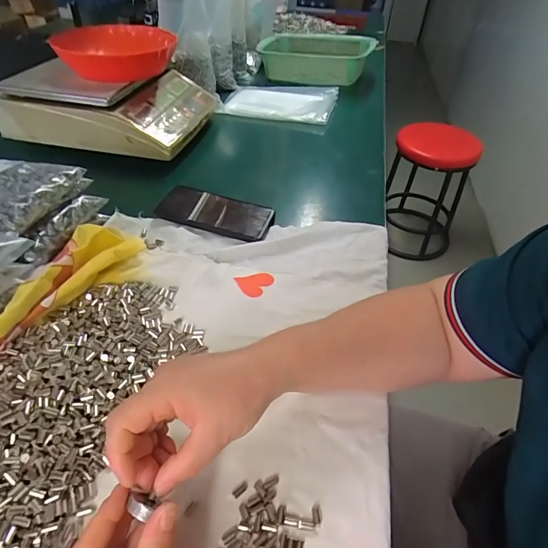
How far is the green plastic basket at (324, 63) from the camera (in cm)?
100.4
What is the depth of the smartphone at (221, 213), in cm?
54.0
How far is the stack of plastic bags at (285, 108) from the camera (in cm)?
88.1
